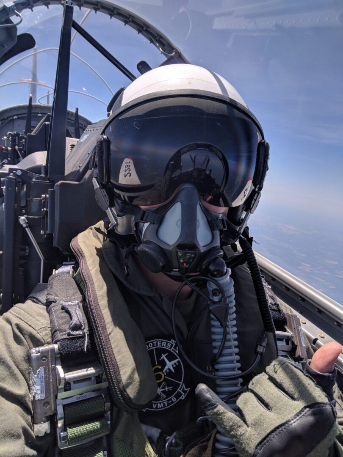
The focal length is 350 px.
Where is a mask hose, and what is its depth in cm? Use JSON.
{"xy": [225, 359], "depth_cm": 53.0}
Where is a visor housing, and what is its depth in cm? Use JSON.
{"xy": [183, 150], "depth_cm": 55.4}
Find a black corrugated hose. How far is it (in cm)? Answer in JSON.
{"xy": [258, 284], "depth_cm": 60.6}
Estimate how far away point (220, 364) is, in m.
0.53
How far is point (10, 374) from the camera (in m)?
0.45
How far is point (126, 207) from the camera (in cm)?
58.8
